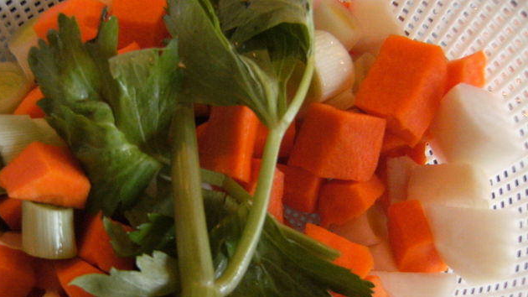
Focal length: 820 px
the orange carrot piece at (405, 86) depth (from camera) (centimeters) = 23.5
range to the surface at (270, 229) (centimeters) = 20.3
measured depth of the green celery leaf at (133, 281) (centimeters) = 19.1
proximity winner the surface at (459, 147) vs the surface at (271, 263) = surface at (271, 263)
